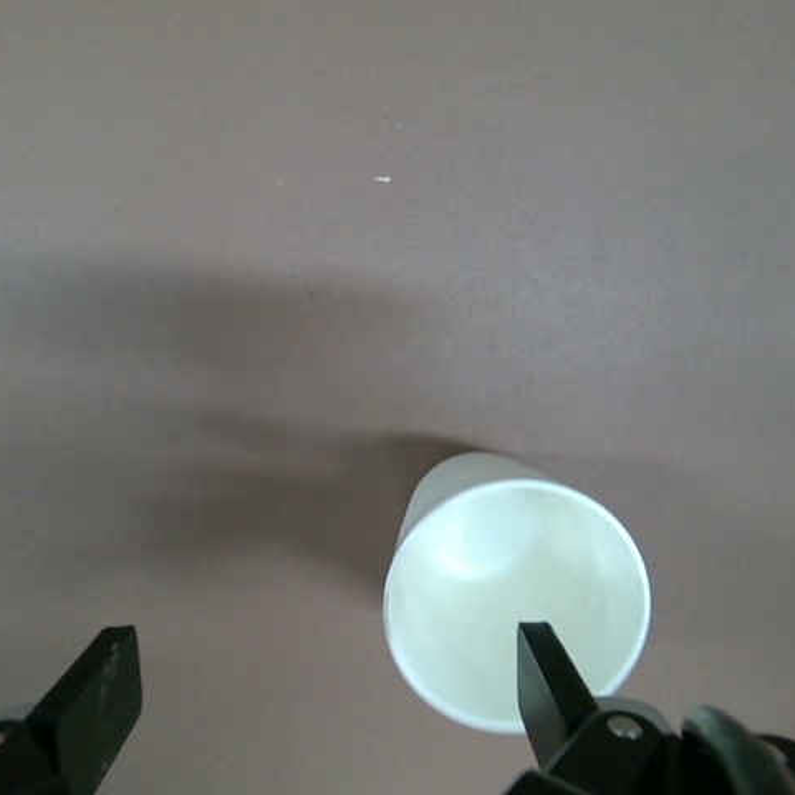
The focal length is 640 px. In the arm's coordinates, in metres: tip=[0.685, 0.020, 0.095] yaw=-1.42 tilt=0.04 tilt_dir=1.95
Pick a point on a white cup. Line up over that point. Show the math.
White cup: pixel (504, 547)
Spot straight below the gripper: (350, 515)
Gap right in the image: about 0.061 m
Gap up in the image: about -0.012 m
Image right, in the arm's axes = (cos(yaw), sin(yaw)) = (cos(-1.42), sin(-1.42)) = (0.150, -0.989)
Image up, in the arm's axes = (-sin(yaw), cos(yaw)) = (0.989, 0.150)
Move = gap right * image right + gap up * image up = 0.061 * (0.150, -0.989) + (-0.012) * (0.989, 0.150) = (-0.003, -0.062) m
Target = tip + move = (0.685, 0.020) + (-0.003, -0.062) = (0.682, -0.042) m
Distance to move = sqrt((-0.003)^2 + (-0.062)^2) = 0.062 m
Lined up to begin with (within 0.02 m)? 0.062 >= 0.02, so no
